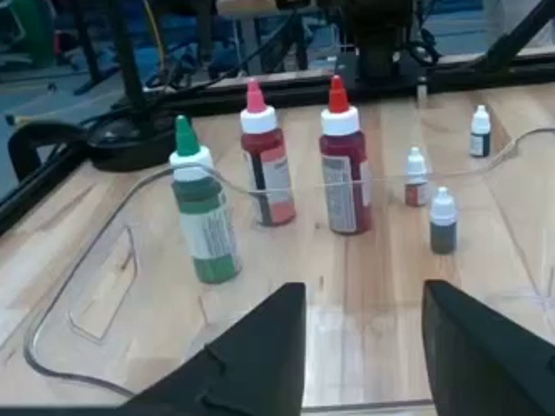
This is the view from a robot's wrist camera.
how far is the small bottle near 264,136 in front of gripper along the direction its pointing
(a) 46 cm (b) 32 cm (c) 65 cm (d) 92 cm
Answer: (b) 32 cm
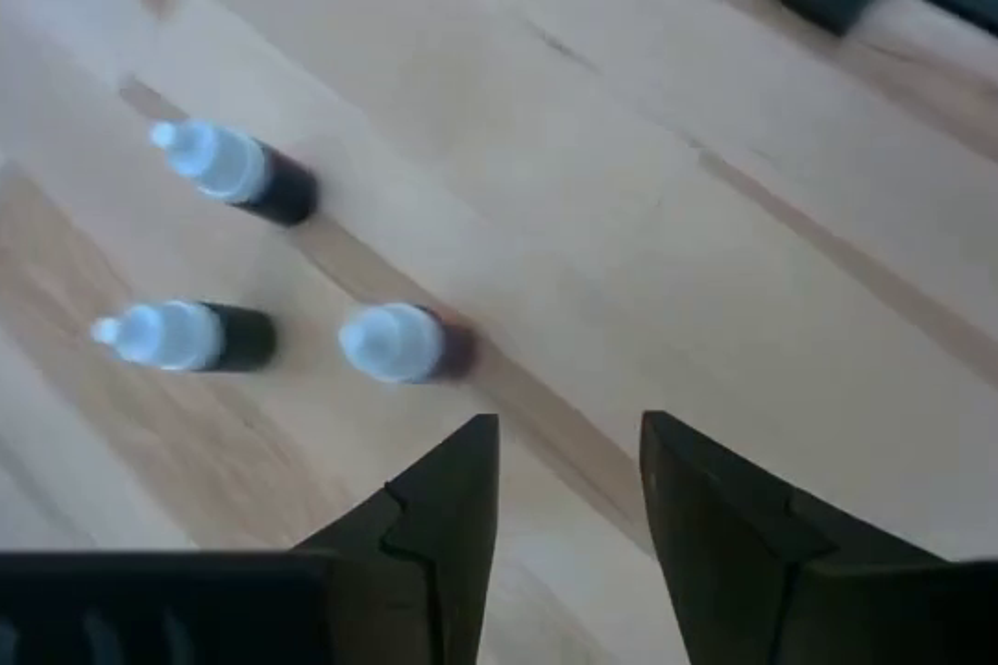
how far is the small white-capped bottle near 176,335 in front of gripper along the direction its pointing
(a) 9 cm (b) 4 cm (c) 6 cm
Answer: (b) 4 cm
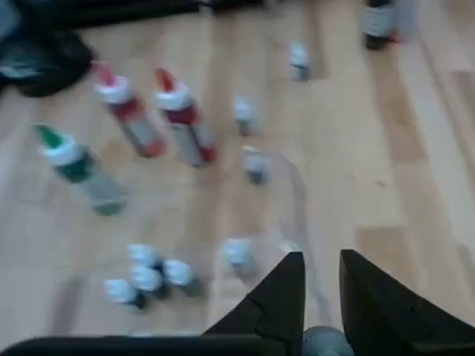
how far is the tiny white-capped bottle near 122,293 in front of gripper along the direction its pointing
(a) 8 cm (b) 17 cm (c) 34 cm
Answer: (b) 17 cm
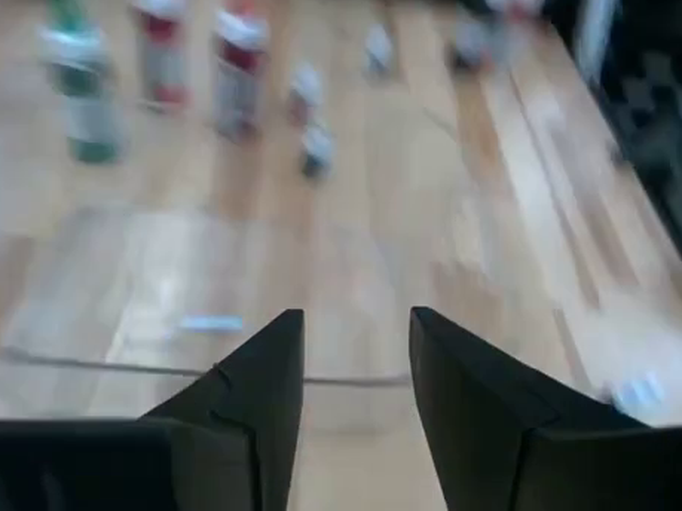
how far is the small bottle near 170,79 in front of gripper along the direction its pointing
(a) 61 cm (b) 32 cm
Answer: (b) 32 cm
